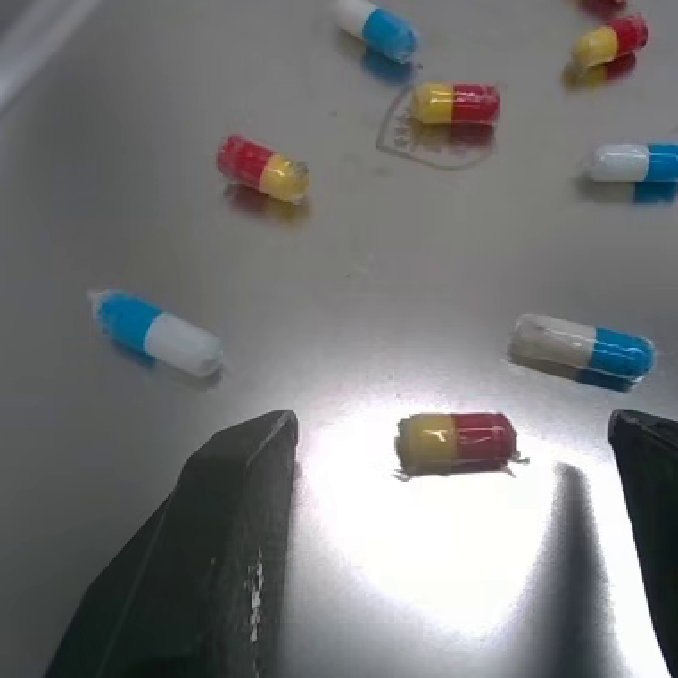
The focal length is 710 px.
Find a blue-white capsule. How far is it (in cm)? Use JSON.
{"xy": [618, 161], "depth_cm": 13.9}
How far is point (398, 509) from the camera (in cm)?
10.9
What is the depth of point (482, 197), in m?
0.139
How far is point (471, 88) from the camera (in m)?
0.144
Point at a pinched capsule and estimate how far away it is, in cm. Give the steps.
Location: (245, 161)
Edge pixels: (218, 150), (306, 189)
Apparent size = sqrt((306 - 218)**2 + (189 - 150)**2) = 96 px
Actual size ~ 1.9 cm
Depth = focal length * actual size / apparent size = 710 * 1.9 / 96 = 14.1 cm
